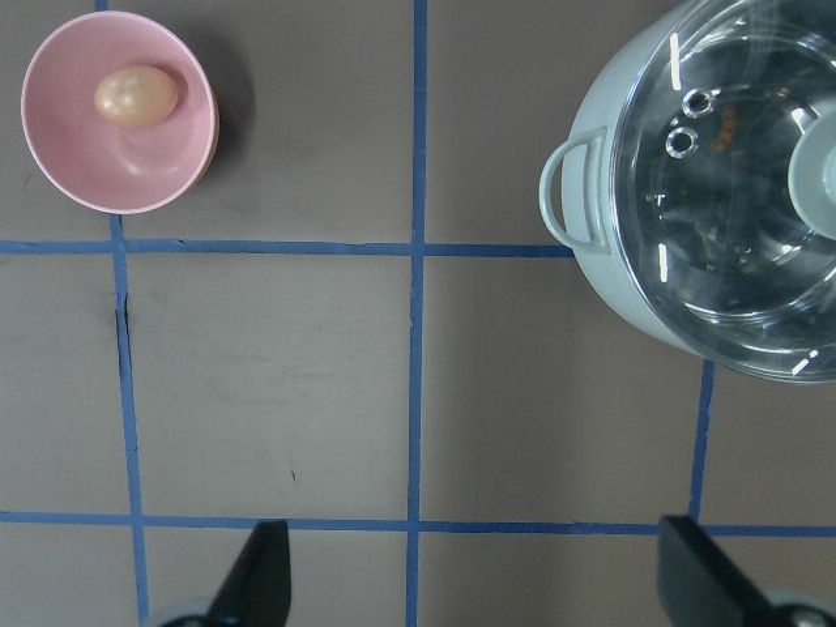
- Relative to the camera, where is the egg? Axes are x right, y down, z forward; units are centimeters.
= (-20.8, -15.8, 43.6)
